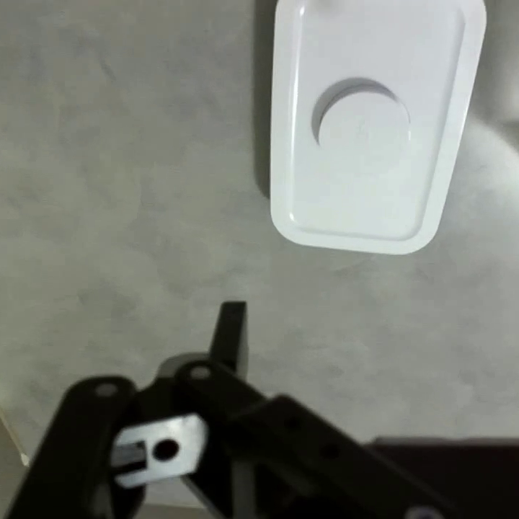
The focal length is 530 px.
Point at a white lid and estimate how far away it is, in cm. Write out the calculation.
Location: (373, 56)
Edges: (272, 121), (462, 127)
Size in pixels = √((462 - 272)² + (127 - 121)²) = 190 px
Physical size ≈ 11.8 cm
Distance = focal length · physical size / size in pixels = 530 · 11.8 / 190 = 32.9 cm
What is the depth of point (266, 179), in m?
0.365
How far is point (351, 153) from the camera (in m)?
0.342
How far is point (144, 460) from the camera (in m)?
0.112
